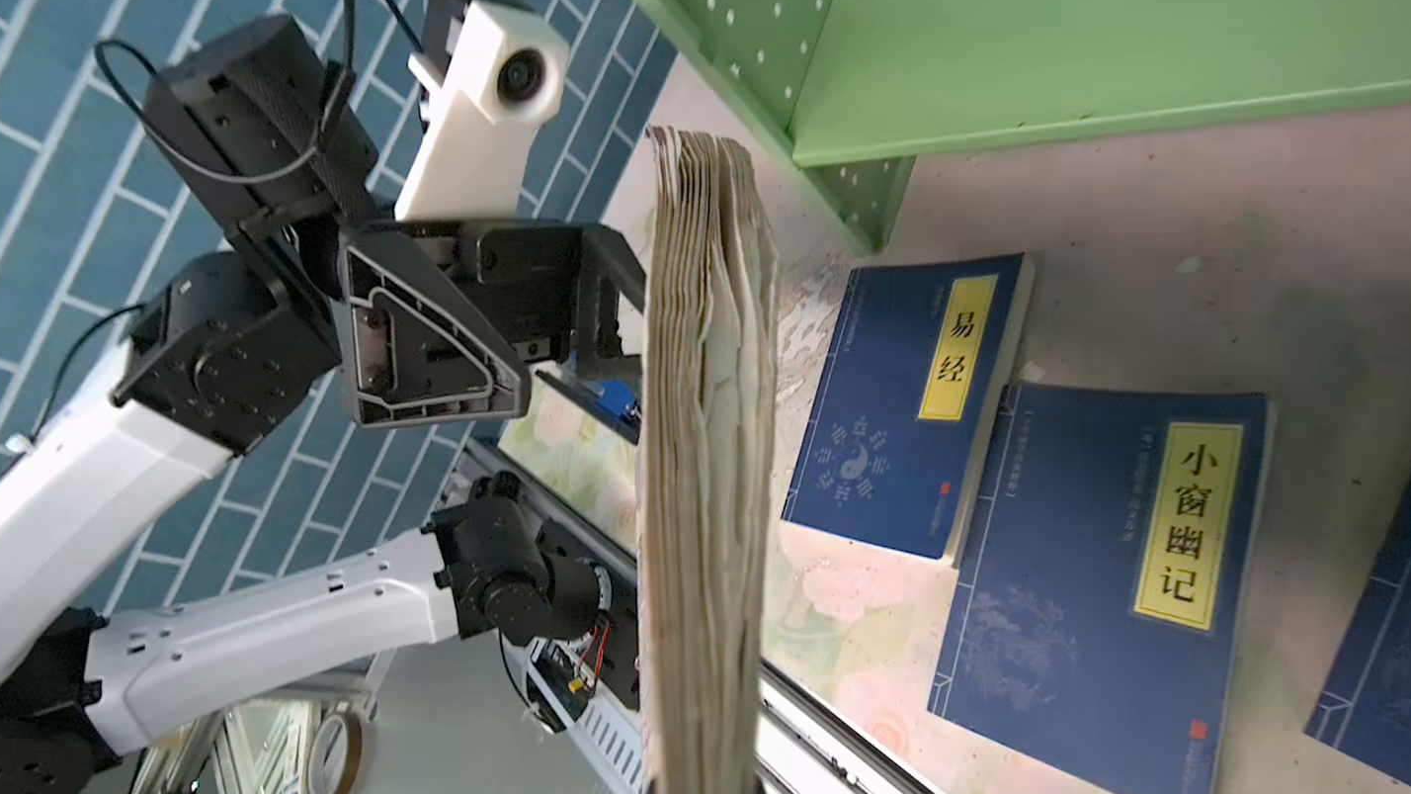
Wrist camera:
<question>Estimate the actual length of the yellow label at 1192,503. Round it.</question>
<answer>9 cm.</answer>
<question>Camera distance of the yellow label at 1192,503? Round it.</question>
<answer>32 cm.</answer>
